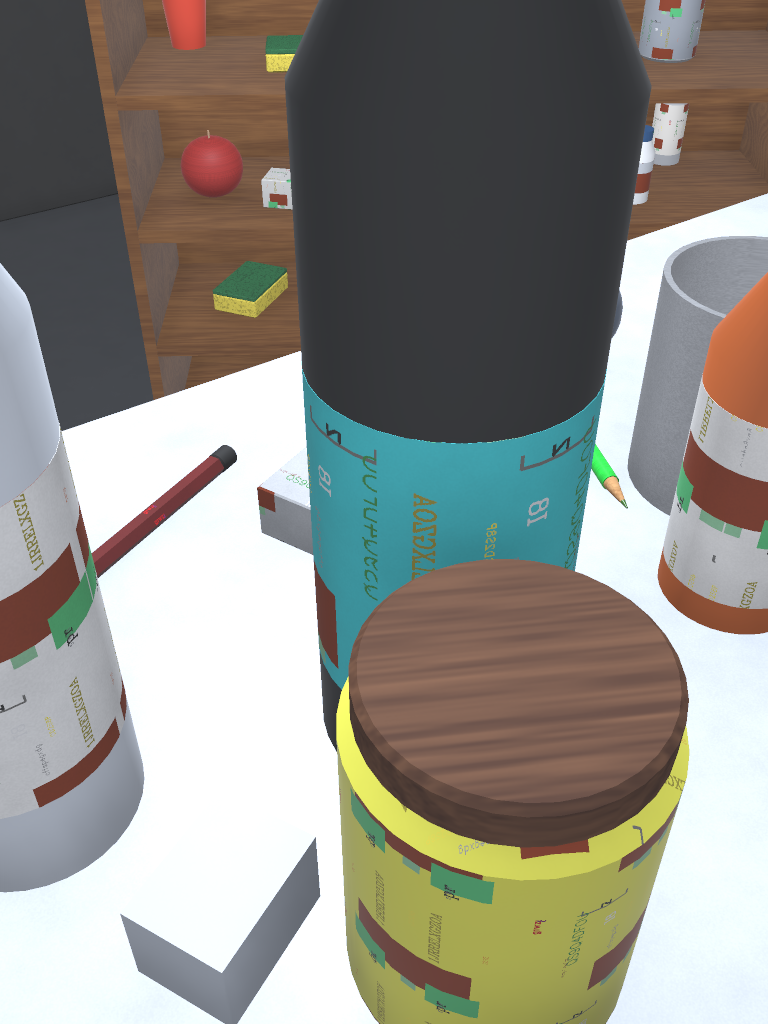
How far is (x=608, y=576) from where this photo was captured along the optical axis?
449mm

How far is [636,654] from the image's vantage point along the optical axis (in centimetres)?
24.1

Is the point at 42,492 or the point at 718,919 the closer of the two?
the point at 42,492

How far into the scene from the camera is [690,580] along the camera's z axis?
0.419 m

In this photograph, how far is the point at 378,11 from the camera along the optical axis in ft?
0.698

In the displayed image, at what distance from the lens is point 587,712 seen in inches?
8.94

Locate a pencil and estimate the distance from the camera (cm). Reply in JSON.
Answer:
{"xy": [162, 509], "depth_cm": 47.2}

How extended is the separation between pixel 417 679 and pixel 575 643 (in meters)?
0.040

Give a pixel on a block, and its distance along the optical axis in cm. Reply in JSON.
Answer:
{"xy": [223, 906], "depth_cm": 29.2}

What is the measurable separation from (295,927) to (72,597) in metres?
0.127

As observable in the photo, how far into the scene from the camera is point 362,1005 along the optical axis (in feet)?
0.996

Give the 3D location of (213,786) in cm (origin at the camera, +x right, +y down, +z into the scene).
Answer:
(-6.1, 9.8, 36.4)

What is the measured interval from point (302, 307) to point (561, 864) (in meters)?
0.152

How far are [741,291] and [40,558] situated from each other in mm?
363

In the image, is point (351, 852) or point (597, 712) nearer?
point (597, 712)

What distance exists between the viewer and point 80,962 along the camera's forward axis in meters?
0.314

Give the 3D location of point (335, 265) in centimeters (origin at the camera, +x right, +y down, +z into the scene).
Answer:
(-1.2, -5.9, 24.4)

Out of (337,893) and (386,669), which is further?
(337,893)

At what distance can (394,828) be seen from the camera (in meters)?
0.226
